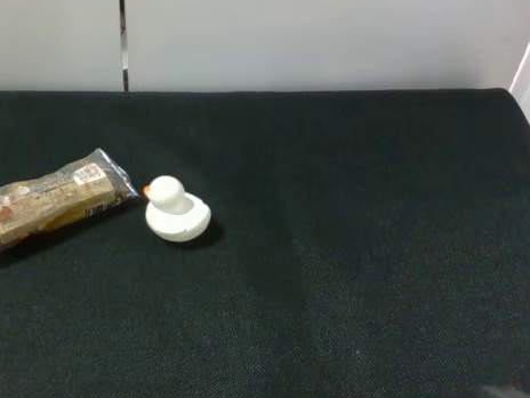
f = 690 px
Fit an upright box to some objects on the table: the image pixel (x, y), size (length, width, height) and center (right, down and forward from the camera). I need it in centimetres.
white rubber duck: [173, 214], [4.8, 2.9, 4.5], [-6.5, 1.2, 51.5] cm

